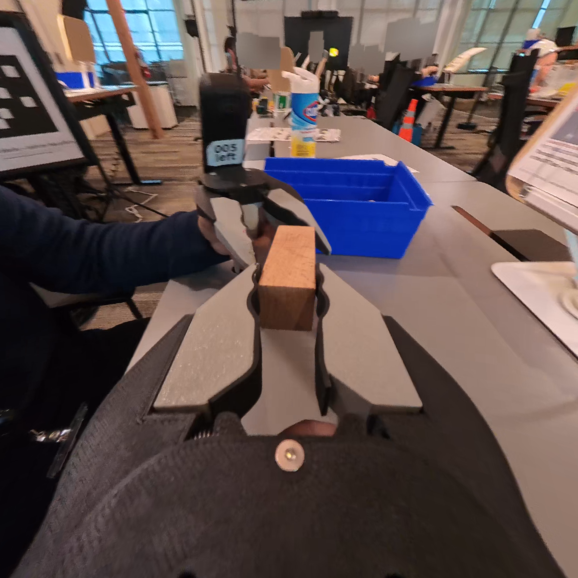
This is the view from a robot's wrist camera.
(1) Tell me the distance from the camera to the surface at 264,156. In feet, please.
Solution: 3.0 feet
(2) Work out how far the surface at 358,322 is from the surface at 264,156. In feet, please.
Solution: 3.2 feet
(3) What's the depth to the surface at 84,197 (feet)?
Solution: 7.9 feet
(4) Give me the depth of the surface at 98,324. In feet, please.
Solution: 4.2 feet
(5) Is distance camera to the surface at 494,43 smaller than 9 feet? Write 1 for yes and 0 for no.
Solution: 0
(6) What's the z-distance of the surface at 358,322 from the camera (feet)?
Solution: 0.3 feet
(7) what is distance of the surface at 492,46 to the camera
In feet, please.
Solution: 16.3 feet
